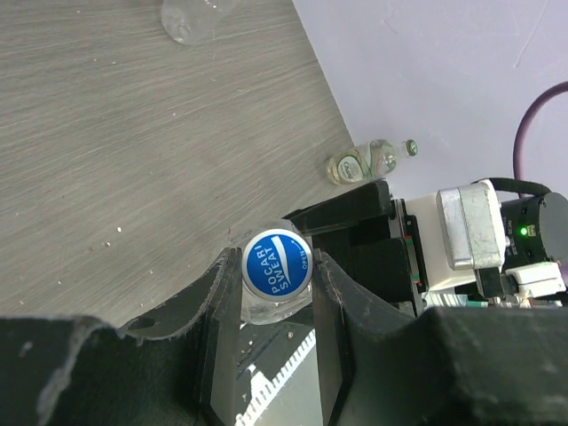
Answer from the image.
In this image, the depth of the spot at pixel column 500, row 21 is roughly 22 in.
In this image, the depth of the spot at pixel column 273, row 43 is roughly 25 in.
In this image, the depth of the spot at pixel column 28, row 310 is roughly 13 in.
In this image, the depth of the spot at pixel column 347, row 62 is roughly 28 in.
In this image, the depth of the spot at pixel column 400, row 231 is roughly 9 in.
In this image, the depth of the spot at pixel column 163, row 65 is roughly 18 in.
